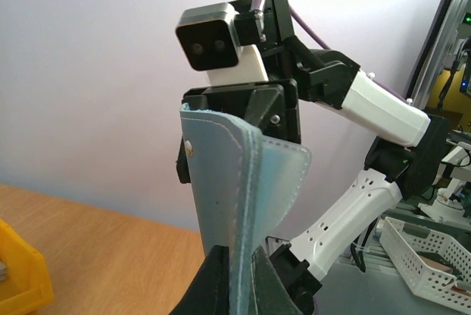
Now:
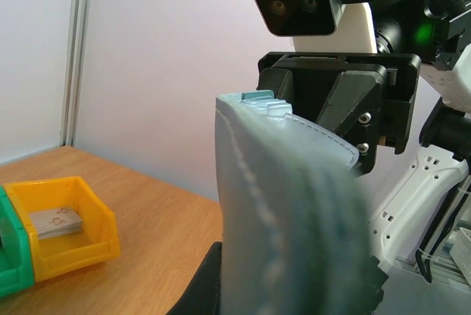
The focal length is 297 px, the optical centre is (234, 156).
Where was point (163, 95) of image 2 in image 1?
[92, 118]
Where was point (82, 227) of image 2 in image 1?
[7, 274]
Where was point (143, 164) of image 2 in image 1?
[77, 192]
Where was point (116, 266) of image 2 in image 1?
[50, 312]
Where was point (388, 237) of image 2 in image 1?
[320, 244]
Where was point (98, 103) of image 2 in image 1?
[18, 131]
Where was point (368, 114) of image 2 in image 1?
moved
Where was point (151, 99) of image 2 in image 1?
[79, 123]
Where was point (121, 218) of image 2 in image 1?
[54, 255]
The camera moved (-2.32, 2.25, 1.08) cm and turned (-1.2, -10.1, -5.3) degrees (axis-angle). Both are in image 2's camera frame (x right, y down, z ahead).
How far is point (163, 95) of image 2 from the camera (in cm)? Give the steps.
In image 1: (92, 118)
Lens distortion: small
With the camera's turn undone = (92, 118) rotated by (1.2, 10.1, 5.3) degrees = (156, 104)
Parallax in y = 104 - 95 = 9 px, too small to triangulate
Estimated depth: about 76.4 cm
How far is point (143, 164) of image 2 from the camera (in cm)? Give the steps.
In image 1: (77, 192)
Lens distortion: small
With the camera's turn undone = (77, 192) rotated by (1.2, 10.1, 5.3) degrees = (137, 172)
Parallax in y = 172 - 164 = 8 px, too small to triangulate
Estimated depth: about 82.6 cm
